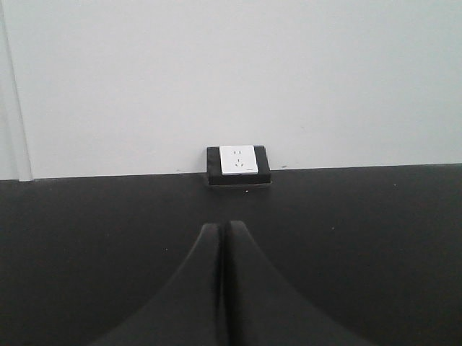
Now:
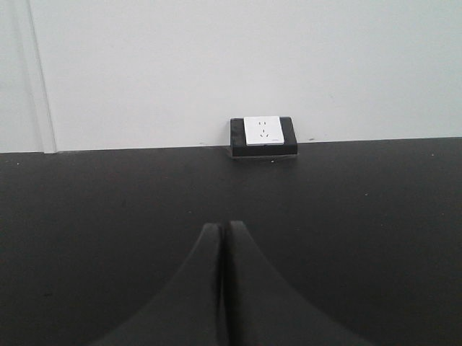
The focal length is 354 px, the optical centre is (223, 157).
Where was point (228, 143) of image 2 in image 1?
[204, 171]
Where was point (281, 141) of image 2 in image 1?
[255, 171]
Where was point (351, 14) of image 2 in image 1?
[319, 52]
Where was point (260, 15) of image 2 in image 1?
[234, 51]
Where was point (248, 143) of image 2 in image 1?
[224, 172]
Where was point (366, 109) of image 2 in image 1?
[334, 139]
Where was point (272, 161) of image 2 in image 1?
[246, 190]
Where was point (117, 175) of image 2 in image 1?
[94, 207]
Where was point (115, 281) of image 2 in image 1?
[94, 327]
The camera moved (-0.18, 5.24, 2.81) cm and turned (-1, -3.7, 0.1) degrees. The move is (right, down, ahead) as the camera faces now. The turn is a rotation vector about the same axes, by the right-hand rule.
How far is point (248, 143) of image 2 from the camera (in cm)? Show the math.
Same point in image 1: (224, 172)
Lens distortion: small
Corrected for the turn = (224, 172) rotated by (1, 3.7, -0.1) degrees = (247, 166)
Parallax in y = 166 - 143 = 23 px
Pixels from centre = 166 - 157 = 9 px
Depth = (focal length × move down - pixels from centre × move ahead) / parallax = (354 × 5.24 - 9 × 2.81) / 23 = (1854.96 - 25.29) / 23 = 1829.67 / 23 = 79.6 cm
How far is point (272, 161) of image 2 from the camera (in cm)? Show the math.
Same point in image 1: (246, 190)
Lens distortion: small
Corrected for the turn = (246, 190) rotated by (1, 3.7, -0.1) degrees = (269, 184)
Parallax in y = 184 - 161 = 23 px
Pixels from centre = 184 - 157 = 27 px
Depth = (focal length × move down - pixels from centre × move ahead) / parallax = (354 × 5.24 - 27 × 2.81) / 23 = (1854.96 - 75.87) / 23 = 1779.09 / 23 = 77.4 cm
